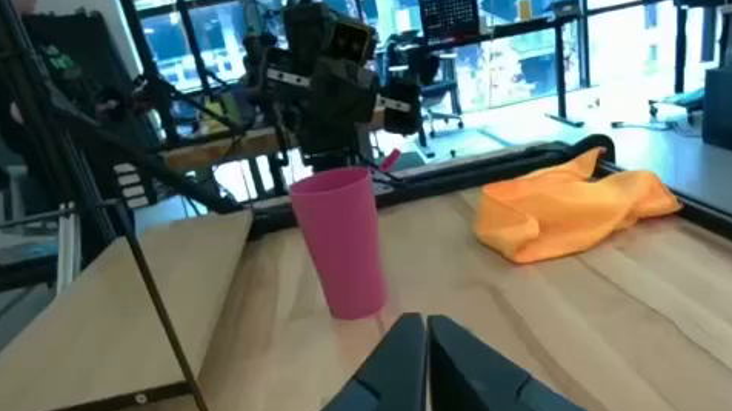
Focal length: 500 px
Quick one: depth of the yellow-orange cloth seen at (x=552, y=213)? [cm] Somewhere near 55.7 cm.
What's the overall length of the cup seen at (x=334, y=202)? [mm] Approximately 143 mm.
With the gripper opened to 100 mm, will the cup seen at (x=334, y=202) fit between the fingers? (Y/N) Y.
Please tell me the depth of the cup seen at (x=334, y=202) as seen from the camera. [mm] The camera is 427 mm from the cup seen at (x=334, y=202).
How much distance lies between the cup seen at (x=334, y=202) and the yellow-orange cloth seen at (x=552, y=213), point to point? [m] Close to 0.264 m.
